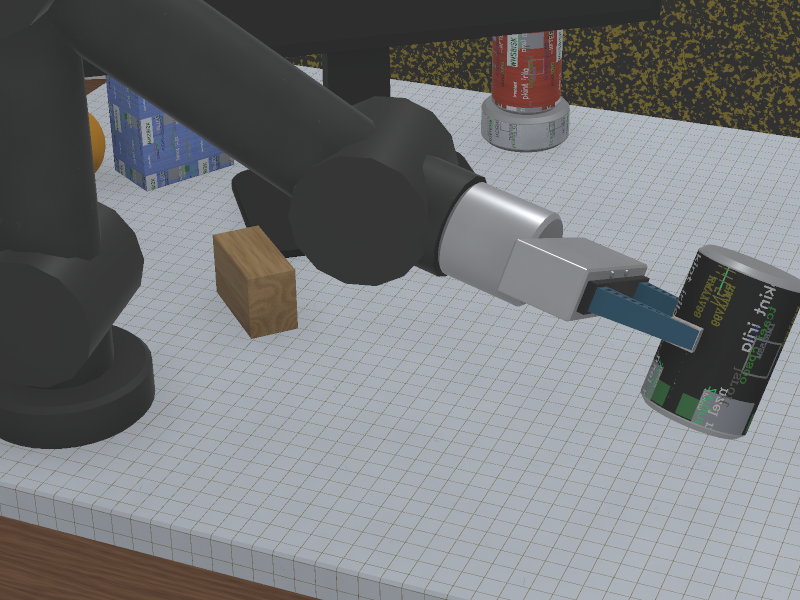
- Could you estimate how far the can seen at (728,345) is from the camera? No need to be exact. Reply in plain English.
- The can seen at (728,345) lies at roughly 1.1 metres from the camera.
- Could you estimate how far the block seen at (255,281) is from the camera? No need to be exact. Reply in plain English.
- The block seen at (255,281) lies at roughly 1.3 metres from the camera.
- Could you estimate how far point (255,201) is from the camera? No need to be exact. Reply in plain English.
- Point (255,201) lies at roughly 1.5 metres from the camera.
- Could you estimate how far point (34,75) is from the camera? No need to be exact. Reply in plain English.
- Point (34,75) lies at roughly 1.1 metres from the camera.
- Could you estimate how far point (42,29) is from the camera? No need to be exact. Reply in plain English.
- Point (42,29) lies at roughly 1.1 metres from the camera.
- Could you estimate how far point (214,2) is from the camera? No need to be exact. Reply in plain English.
- Point (214,2) lies at roughly 1.4 metres from the camera.
- If I'm looking through this camera, how far away is point (391,271)? No need to be exact. Reply in plain English.
- From the viewpoint of this photo, point (391,271) is 1.2 metres away.
